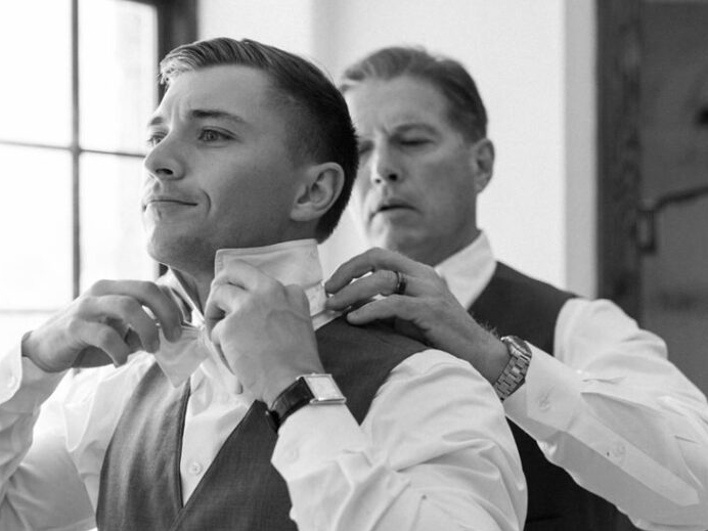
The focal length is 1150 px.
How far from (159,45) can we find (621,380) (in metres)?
1.72

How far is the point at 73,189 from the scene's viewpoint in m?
2.82

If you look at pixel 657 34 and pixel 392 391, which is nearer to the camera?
pixel 392 391

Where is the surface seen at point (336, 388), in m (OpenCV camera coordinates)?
(-0.02, 0.13, 1.19)

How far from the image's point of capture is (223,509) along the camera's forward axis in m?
1.28

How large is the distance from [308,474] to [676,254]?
1990 millimetres

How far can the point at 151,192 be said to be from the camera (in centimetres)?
139

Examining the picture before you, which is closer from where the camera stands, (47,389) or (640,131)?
(47,389)

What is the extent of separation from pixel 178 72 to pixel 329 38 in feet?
5.34

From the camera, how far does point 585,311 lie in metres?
2.00

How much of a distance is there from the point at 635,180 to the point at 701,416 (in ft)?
3.59

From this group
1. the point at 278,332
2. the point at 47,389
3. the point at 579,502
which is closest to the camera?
the point at 278,332

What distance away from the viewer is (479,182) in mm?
2079

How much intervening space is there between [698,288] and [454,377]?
1770mm

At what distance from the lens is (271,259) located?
4.70 ft

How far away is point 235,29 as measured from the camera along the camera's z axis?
304 centimetres

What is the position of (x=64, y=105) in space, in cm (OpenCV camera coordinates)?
(-71, -39, 280)

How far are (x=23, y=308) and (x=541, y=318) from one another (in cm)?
129

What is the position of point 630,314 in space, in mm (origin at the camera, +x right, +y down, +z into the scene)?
(655, 117, 2767)

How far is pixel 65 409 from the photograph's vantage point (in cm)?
161

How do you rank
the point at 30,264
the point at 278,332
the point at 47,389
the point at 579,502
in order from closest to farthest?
the point at 278,332, the point at 47,389, the point at 579,502, the point at 30,264

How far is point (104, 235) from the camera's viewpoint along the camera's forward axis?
2.90m
